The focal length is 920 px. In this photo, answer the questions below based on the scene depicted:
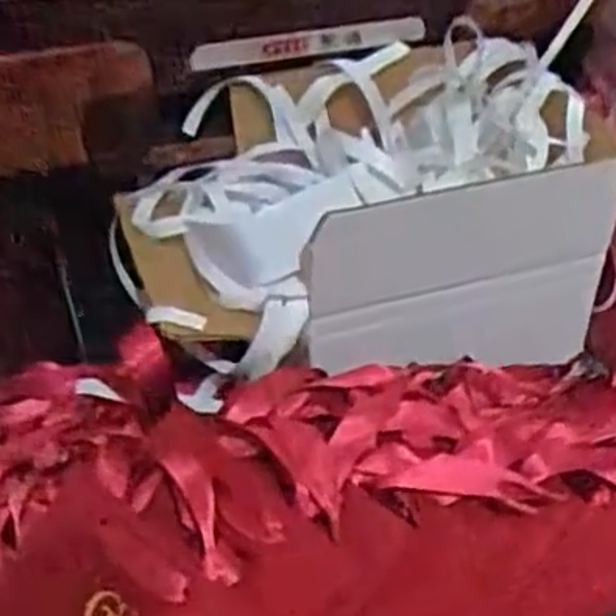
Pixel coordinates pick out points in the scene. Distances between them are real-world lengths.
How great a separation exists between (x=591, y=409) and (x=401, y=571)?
0.180 metres

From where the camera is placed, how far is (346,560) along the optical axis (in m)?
0.443

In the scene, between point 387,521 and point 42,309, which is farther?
point 42,309

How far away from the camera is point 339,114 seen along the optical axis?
59.4 centimetres

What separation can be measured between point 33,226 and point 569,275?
563 mm

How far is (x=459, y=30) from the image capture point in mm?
591

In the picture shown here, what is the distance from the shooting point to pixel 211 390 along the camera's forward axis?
576 mm

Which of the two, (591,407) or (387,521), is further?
(591,407)

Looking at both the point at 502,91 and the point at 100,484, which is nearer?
the point at 100,484

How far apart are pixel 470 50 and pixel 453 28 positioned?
0.061 ft

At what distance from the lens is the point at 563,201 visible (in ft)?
1.623

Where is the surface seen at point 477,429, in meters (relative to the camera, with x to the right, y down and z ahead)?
(0.090, 0.064, 0.477)

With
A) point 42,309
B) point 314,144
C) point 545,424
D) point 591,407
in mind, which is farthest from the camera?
point 42,309

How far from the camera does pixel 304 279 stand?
50.1 centimetres

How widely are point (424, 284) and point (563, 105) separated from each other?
13.5 centimetres

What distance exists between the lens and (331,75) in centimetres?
57.3

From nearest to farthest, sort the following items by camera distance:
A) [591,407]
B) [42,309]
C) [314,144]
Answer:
1. [591,407]
2. [314,144]
3. [42,309]

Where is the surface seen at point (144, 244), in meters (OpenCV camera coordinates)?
(-0.089, -0.033, 0.546)

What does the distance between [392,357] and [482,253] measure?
8.6 cm

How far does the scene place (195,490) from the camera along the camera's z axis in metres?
0.453

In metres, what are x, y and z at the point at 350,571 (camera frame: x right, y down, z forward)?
(0.020, 0.129, 0.443)

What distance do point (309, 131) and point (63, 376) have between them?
21.8cm

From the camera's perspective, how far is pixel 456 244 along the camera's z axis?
50.3 cm
